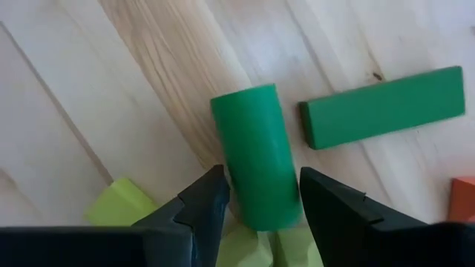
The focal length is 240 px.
Operator: Which object has less sideways clearance from the picture's right border, the green cylinder located at column 246, row 110 or the green bar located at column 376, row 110?
A. the green bar
B. the green cylinder
Robot: A.
Operator: Coming at the yellow-green block located at column 122, row 205 from the side opposite the green cylinder located at column 246, row 110: is that the right or left in the camera image?
A. right
B. left
Robot: B.
Operator: Is pulling the yellow-green block located at column 122, row 205 to the left in the photo a way to move it away from the green bar?
A. yes
B. no
Robot: A.
Operator: After applying np.flipud to the image, which would appear higher, the green bar or the yellow-green block located at column 122, row 205?
A. the green bar
B. the yellow-green block
Robot: B.
